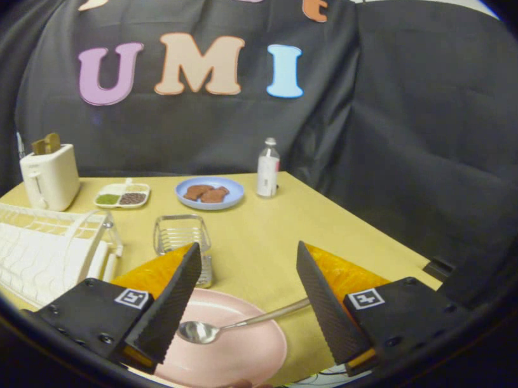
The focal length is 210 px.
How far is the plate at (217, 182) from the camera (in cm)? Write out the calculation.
Real span: about 20.1 cm
Edge pixels: (176, 193), (243, 193)
Span in pixels = 243 - 176 = 67 px
Distance from the camera = focal length * real span / span in pixels = 210 * 20.1 / 67 = 63.0 cm
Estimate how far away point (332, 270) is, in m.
0.098
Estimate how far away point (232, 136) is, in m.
0.889
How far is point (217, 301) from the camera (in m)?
0.219
